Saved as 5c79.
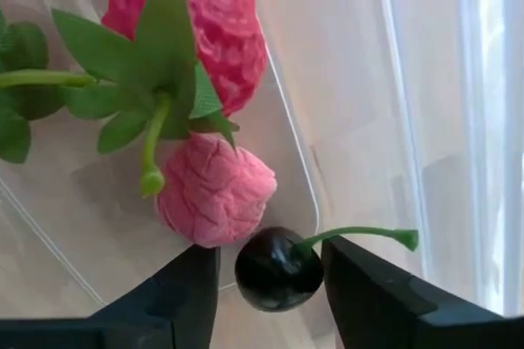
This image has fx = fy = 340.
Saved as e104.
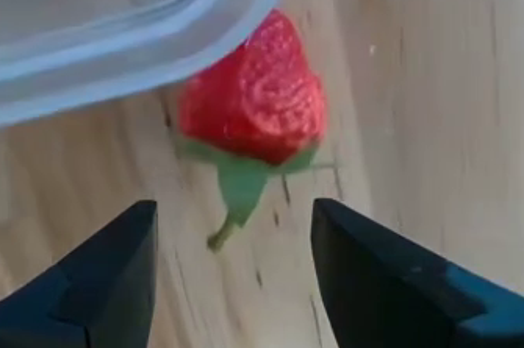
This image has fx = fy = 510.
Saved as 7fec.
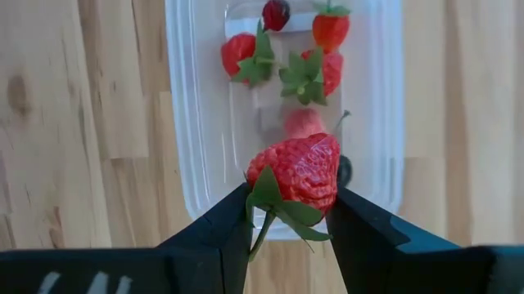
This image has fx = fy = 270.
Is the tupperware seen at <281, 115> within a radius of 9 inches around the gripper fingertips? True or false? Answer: true
